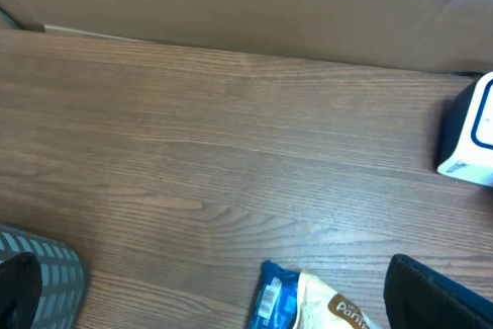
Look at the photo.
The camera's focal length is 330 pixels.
Q1. Should the jaws be shifted right to match up with the white barcode scanner?
A1. yes

Q2. How much further along its pointing direction must the tool tip go to reach the level of the white barcode scanner, in inches?
A2. 11.1 in

